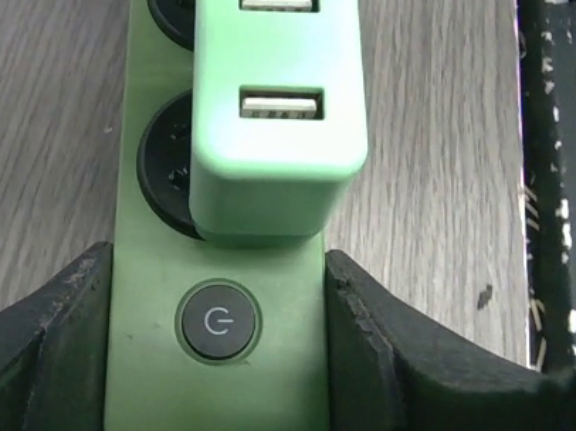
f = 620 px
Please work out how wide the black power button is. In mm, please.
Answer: approx. 15 mm
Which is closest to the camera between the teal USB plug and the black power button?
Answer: the teal USB plug
